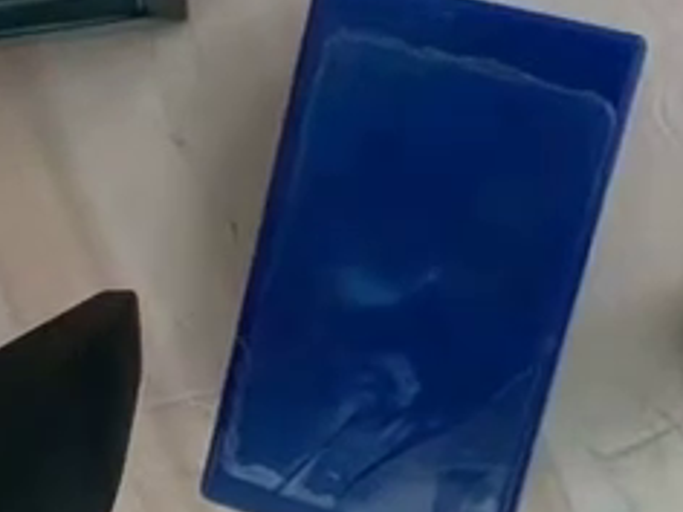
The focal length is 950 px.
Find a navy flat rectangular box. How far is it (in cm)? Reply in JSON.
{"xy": [418, 279], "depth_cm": 9.8}
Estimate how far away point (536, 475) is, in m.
0.125
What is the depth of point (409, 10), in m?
0.095
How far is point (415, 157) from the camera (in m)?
0.097
